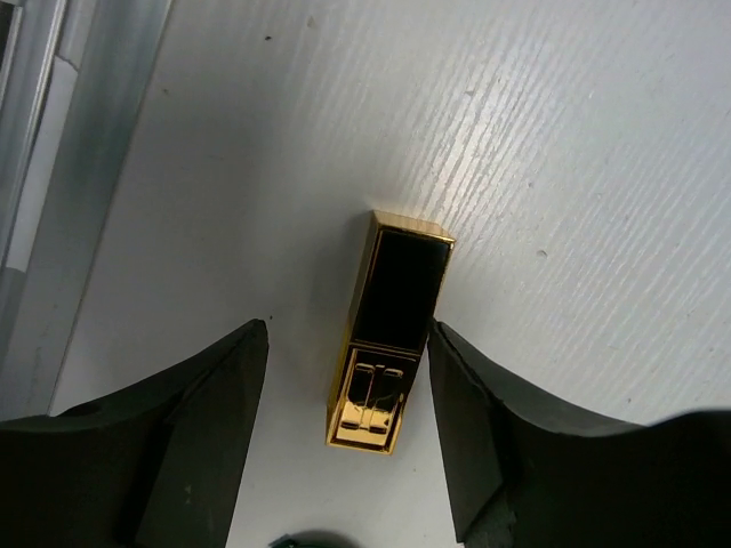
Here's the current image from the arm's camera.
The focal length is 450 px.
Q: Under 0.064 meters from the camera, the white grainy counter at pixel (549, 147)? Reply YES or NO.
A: NO
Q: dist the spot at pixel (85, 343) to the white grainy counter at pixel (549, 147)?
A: roughly 0.167 meters
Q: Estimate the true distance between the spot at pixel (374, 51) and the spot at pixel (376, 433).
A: roughly 0.119 meters
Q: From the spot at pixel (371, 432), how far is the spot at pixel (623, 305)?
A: roughly 0.099 meters
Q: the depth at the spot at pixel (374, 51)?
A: roughly 0.129 meters
